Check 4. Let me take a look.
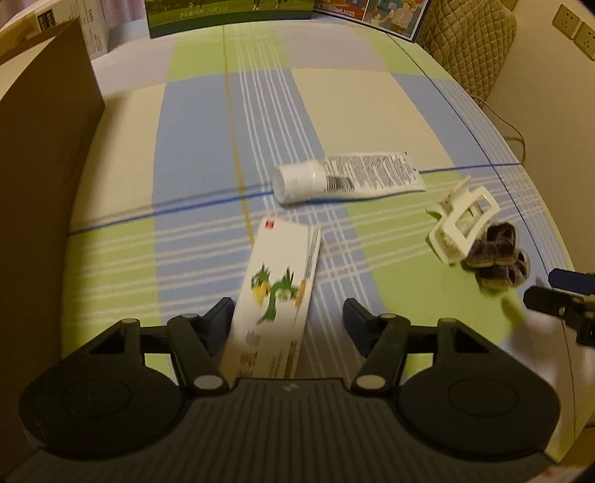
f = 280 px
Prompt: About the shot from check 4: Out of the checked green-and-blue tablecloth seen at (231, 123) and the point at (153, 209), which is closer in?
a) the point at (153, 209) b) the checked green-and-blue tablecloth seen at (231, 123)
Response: a) the point at (153, 209)

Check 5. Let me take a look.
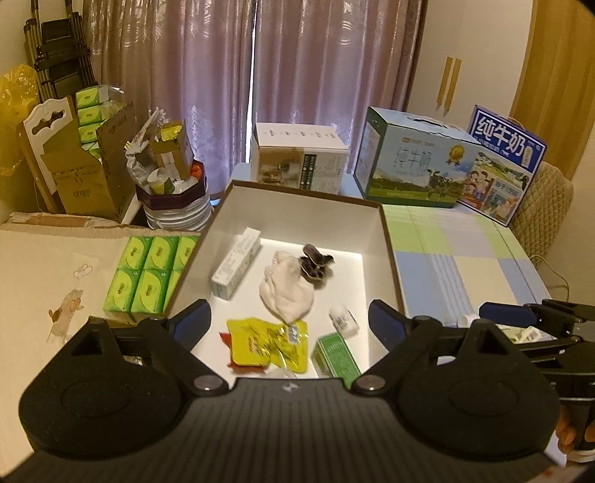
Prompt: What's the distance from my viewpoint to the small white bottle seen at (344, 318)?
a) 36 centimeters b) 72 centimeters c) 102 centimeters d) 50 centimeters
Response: a) 36 centimeters

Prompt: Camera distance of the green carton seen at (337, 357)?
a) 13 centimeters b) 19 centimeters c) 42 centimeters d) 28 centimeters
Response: d) 28 centimeters

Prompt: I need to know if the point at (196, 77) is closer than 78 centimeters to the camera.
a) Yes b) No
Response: b) No

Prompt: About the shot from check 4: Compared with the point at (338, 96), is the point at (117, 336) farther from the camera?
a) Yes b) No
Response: b) No

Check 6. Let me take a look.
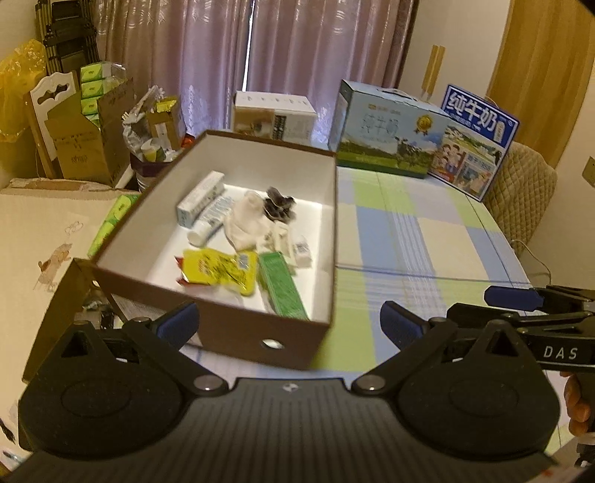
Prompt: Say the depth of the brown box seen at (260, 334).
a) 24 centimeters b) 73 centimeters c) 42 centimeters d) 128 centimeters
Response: a) 24 centimeters

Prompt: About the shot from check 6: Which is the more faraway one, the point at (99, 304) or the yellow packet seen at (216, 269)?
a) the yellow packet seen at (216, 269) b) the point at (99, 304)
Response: b) the point at (99, 304)

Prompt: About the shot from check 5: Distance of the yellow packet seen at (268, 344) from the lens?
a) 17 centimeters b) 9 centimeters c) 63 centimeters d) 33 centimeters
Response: d) 33 centimeters

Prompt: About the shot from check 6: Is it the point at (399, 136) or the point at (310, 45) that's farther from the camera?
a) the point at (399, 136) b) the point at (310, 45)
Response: b) the point at (310, 45)

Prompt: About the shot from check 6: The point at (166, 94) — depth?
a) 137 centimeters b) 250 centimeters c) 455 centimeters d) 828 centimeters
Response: a) 137 centimeters

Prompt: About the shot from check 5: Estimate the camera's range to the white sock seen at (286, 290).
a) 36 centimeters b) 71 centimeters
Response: a) 36 centimeters

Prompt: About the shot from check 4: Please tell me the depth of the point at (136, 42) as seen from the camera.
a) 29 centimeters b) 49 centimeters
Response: a) 29 centimeters

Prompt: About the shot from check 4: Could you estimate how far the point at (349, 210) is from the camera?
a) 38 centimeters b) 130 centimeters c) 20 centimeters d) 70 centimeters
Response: c) 20 centimeters

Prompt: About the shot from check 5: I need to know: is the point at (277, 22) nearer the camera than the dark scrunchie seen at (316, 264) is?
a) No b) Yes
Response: a) No

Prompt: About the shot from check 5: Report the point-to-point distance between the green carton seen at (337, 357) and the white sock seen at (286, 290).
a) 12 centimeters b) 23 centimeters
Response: a) 12 centimeters

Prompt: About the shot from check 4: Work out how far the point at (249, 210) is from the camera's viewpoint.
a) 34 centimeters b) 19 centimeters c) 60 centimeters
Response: b) 19 centimeters

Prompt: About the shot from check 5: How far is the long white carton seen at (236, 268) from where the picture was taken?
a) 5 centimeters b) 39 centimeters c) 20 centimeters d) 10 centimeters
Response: b) 39 centimeters

